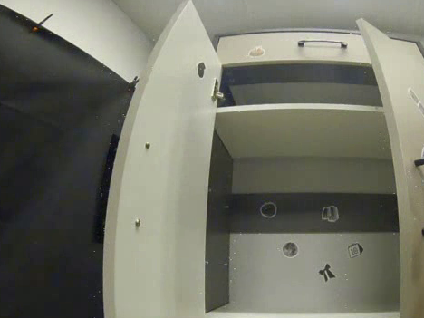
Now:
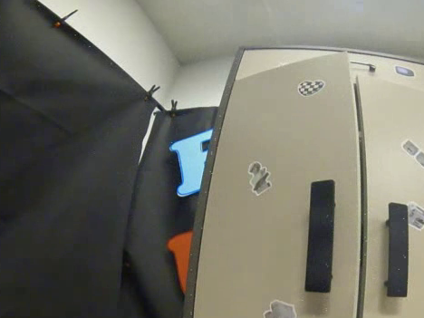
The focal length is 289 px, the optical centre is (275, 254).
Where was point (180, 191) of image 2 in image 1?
hidden
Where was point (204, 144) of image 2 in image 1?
hidden
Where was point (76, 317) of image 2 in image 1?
[80, 306]
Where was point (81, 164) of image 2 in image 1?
[71, 158]
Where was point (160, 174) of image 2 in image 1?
hidden
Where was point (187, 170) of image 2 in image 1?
hidden
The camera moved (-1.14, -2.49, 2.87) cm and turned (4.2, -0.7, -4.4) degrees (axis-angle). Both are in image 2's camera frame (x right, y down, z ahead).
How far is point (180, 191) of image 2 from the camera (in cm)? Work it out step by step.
In image 1: hidden, so can't triangulate
Depth ≈ 100.0 cm
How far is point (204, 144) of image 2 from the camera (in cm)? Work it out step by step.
In image 1: hidden, so can't triangulate
Depth ≈ 102.8 cm
